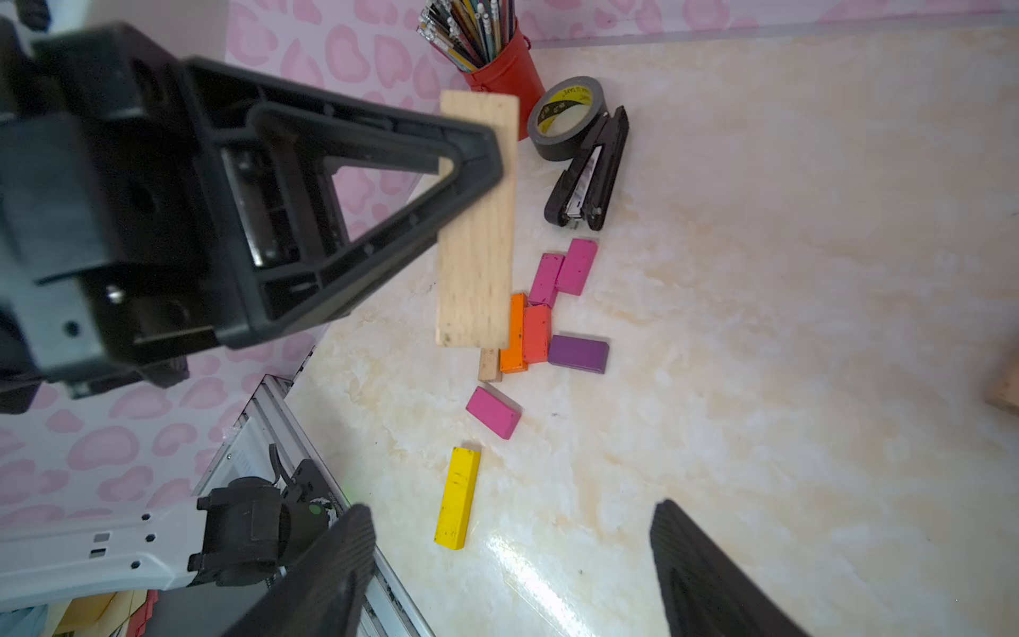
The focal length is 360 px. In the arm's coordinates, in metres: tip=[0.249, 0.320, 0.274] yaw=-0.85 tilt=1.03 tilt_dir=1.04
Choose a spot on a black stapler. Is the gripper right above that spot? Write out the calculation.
Black stapler: at (590, 170)
Where the gripper would land: (651, 523)
Offset right in the picture ≈ -0.002 m
Offset up in the picture ≈ 0.351 m
Picture right, in the arm's axes = (cos(yaw), sin(yaw)) = (cos(-0.85), sin(-0.85)) = (0.660, -0.751)
Picture up, in the arm's axes = (-sin(yaw), cos(yaw)) = (0.751, 0.660)
Move = offset right × picture right + offset up × picture up = -0.002 × (0.660, -0.751) + 0.351 × (0.751, 0.660) = (0.262, 0.233) m
Goal = tip + move = (0.249, 0.320) + (0.262, 0.233) = (0.511, 0.553) m
Length of the move = √(0.262² + 0.233²) = 0.351 m
Lined up (within 0.02 m)? 0.351 ≥ 0.02, so no
